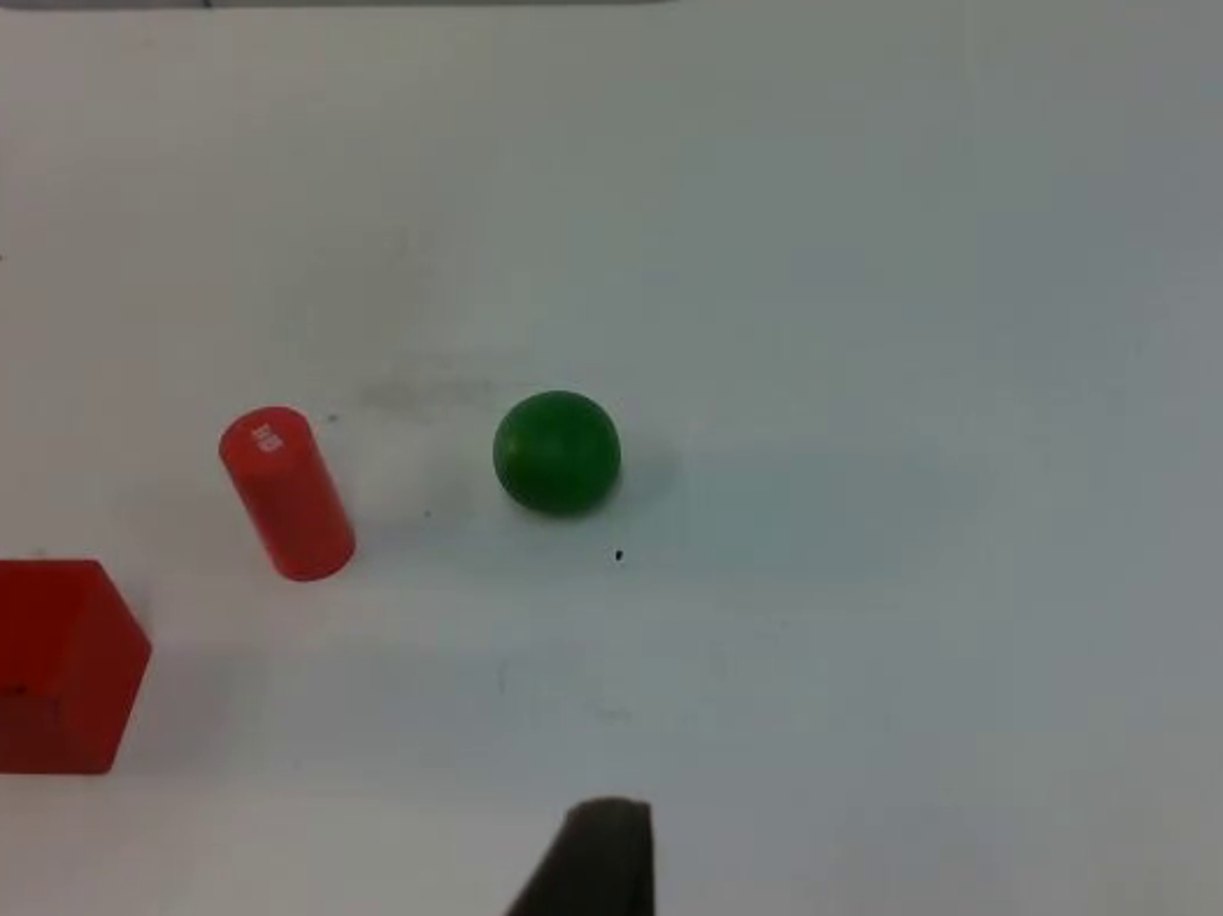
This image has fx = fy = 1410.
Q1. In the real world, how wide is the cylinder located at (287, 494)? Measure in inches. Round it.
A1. 1 in

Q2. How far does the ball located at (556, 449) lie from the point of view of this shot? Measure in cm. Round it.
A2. 47 cm

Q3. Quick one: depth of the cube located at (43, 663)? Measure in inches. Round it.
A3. 16 in

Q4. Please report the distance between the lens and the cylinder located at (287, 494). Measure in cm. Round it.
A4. 45 cm

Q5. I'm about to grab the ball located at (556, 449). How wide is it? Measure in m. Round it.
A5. 0.04 m

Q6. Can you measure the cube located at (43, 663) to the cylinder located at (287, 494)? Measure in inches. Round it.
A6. 3 in

